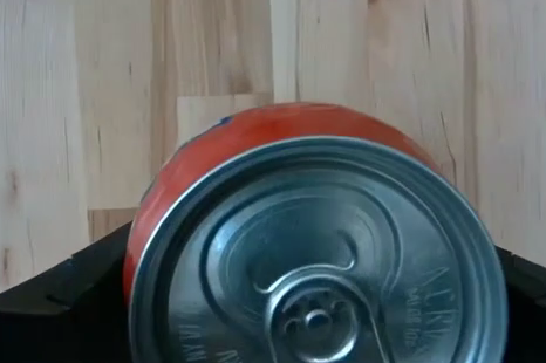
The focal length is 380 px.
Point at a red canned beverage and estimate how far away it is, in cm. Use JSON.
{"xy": [312, 262], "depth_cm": 6.7}
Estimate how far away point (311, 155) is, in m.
0.064
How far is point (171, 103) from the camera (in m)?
0.170
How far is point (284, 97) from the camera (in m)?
0.171
